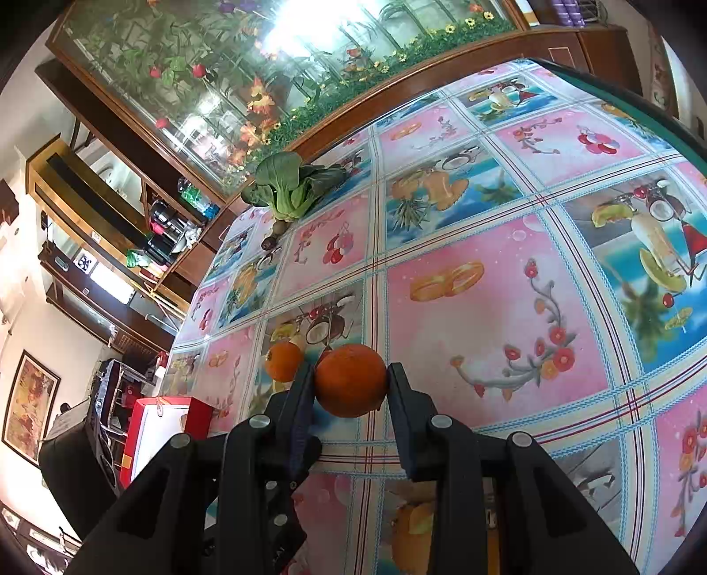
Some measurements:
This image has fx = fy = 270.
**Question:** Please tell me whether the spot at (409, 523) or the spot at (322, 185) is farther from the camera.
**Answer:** Between the spot at (322, 185) and the spot at (409, 523), the one that lies farther from the camera is the spot at (322, 185).

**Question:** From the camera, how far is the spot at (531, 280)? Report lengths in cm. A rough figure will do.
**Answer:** In this image, the depth of the spot at (531, 280) is roughly 13 centimeters.

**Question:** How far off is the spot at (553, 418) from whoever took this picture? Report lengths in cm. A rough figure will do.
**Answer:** The spot at (553, 418) has a depth from the camera of 9 centimeters.

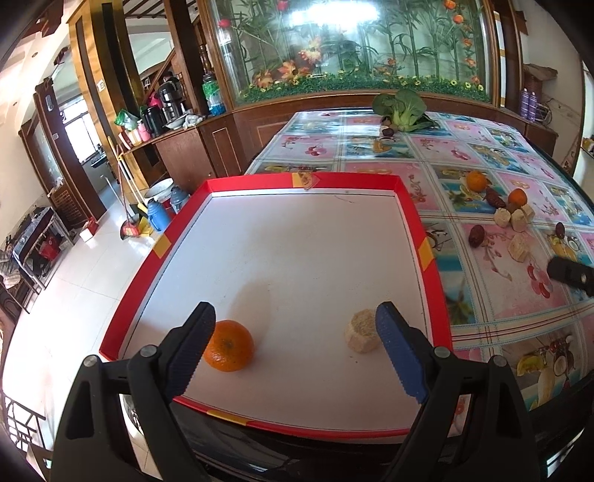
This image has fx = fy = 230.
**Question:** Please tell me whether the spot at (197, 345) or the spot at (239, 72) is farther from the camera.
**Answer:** Between the spot at (239, 72) and the spot at (197, 345), the one that lies farther from the camera is the spot at (239, 72).

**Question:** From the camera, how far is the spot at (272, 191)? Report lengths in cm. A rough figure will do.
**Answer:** In this image, the depth of the spot at (272, 191) is roughly 28 centimeters.

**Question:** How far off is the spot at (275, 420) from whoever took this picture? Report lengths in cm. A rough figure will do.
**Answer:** The spot at (275, 420) has a depth from the camera of 11 centimeters.

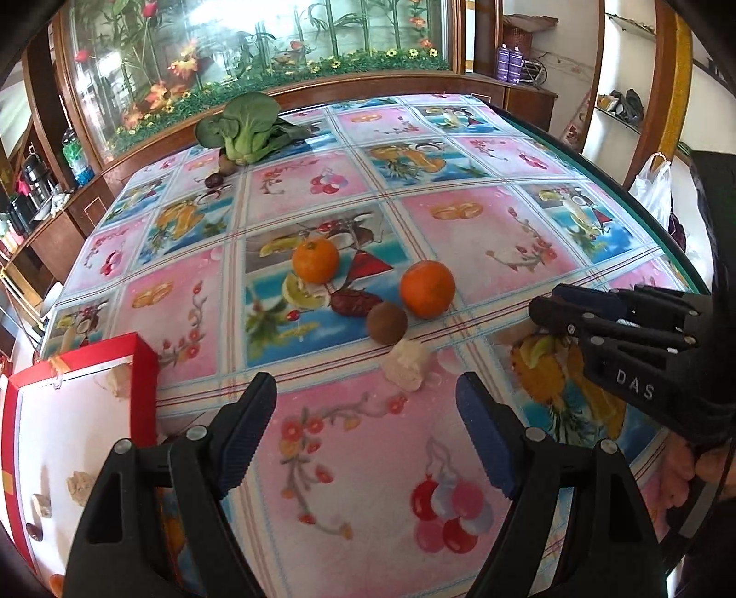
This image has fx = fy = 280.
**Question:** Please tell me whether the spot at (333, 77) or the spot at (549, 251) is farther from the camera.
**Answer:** Between the spot at (549, 251) and the spot at (333, 77), the one that lies farther from the camera is the spot at (333, 77).

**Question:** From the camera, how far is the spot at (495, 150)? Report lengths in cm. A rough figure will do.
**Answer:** In this image, the depth of the spot at (495, 150) is roughly 32 centimeters.

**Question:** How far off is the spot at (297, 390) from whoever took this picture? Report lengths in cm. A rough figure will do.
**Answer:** The spot at (297, 390) has a depth from the camera of 15 centimeters.

